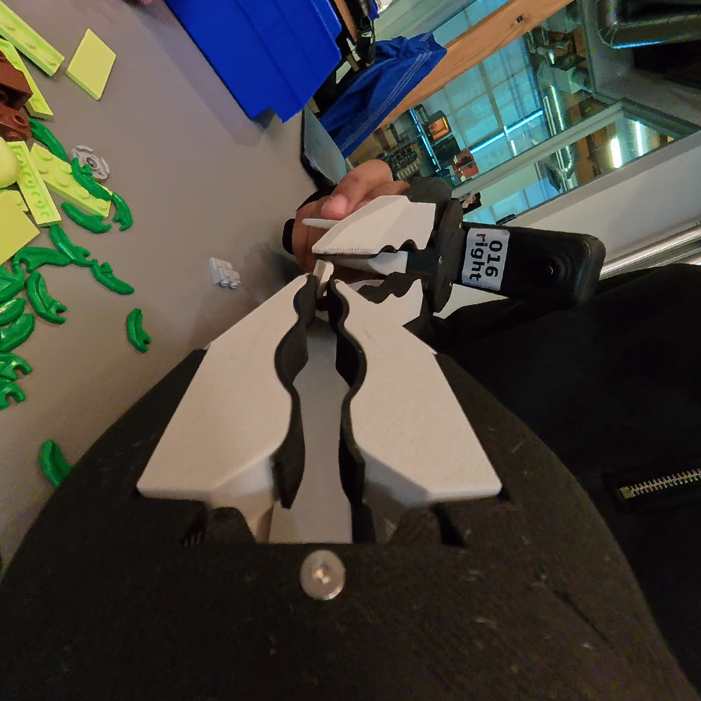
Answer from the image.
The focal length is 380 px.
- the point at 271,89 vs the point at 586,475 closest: point at 586,475
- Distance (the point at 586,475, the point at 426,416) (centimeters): 25.0
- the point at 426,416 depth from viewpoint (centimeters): 8.1
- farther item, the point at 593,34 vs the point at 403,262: point at 593,34
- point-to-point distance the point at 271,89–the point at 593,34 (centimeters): 450.4
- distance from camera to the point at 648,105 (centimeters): 290.7
